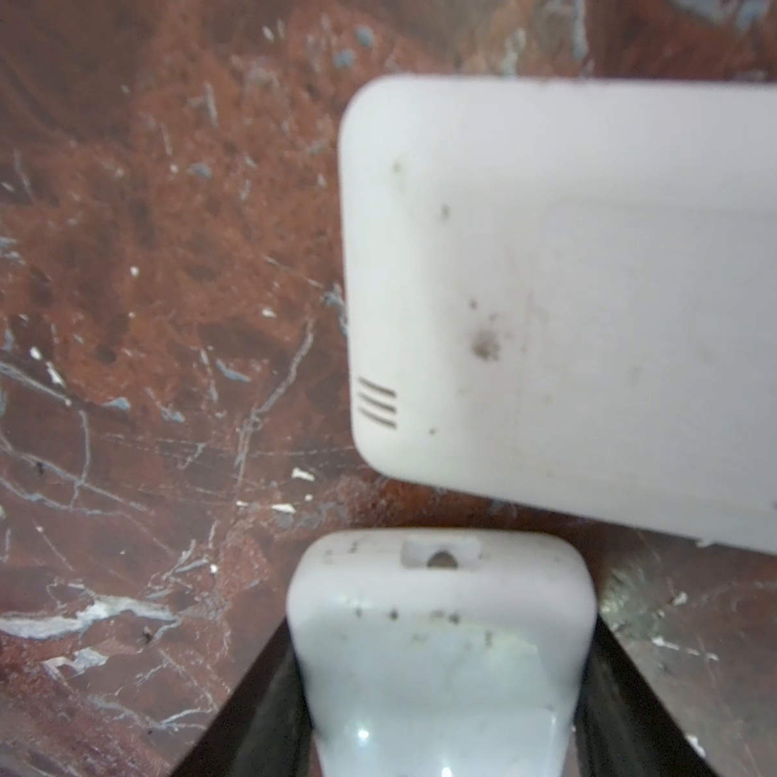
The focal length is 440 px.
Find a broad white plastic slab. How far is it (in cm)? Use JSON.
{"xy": [441, 656], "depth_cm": 7.6}
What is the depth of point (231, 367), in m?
0.087
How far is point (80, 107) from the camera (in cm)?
7.3
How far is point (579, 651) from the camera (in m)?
0.077
